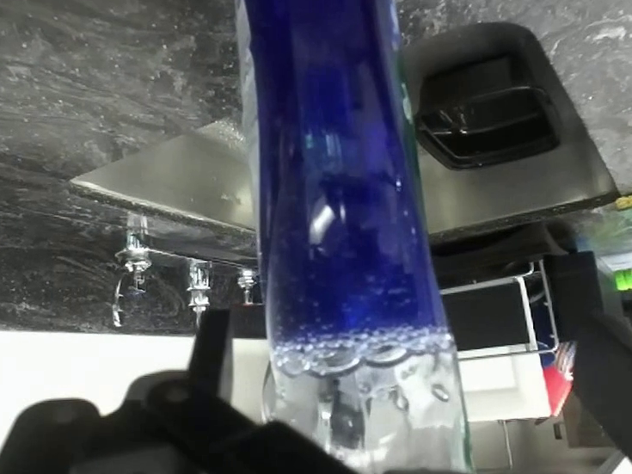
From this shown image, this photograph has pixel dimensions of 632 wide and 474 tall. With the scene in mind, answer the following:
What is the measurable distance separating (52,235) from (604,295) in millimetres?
675

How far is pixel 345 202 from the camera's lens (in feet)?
0.584

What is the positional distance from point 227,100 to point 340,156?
249 millimetres

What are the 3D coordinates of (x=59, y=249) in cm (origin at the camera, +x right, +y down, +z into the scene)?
(-28.3, 1.4, 68.7)

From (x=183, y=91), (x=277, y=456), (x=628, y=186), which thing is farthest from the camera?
(x=628, y=186)

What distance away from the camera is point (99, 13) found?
307 mm

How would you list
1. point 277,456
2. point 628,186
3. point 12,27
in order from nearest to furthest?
point 277,456 < point 12,27 < point 628,186

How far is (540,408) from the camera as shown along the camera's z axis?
83.2 cm

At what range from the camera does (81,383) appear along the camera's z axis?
68.2cm

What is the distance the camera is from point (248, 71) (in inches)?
7.81

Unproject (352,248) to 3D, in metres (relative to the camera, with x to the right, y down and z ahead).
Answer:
(0.010, 0.003, 0.176)

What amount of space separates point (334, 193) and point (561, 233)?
815 millimetres

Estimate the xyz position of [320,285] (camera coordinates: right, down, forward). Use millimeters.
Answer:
(1, 14, 177)

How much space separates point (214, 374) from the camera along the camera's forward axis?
12.4 centimetres

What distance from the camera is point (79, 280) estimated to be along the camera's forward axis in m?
0.703

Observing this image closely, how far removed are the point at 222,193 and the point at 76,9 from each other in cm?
46.5

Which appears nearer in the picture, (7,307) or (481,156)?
(7,307)

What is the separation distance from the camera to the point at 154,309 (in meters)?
0.784

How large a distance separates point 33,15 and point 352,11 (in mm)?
192

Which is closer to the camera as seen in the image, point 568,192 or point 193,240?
point 193,240

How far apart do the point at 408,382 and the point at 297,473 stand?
9.4cm

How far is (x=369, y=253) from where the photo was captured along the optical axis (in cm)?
17.6
